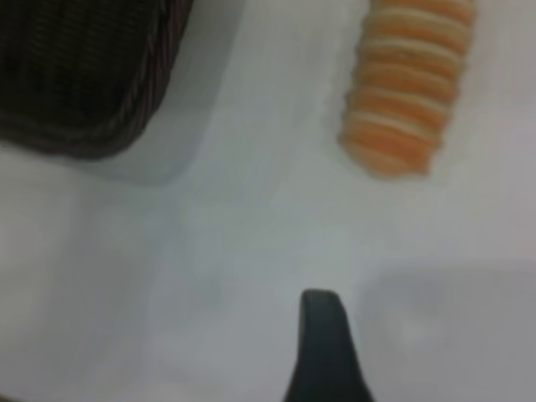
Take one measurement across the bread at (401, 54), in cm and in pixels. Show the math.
Actual size ≈ 6.3 cm
Edges: (357, 44), (463, 70)
Apparent size = √((463 - 357)² + (70 - 44)²) = 109 px
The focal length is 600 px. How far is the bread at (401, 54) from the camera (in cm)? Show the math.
Depth = focal length · actual size / apparent size = 600 · 6.3 / 109 = 34.7 cm
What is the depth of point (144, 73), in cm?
31.6
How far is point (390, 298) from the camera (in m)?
0.36
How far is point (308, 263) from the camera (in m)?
0.37
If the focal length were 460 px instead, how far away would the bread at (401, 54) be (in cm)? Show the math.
Depth = focal length · actual size / apparent size = 460 · 6.3 / 109 = 26.6 cm
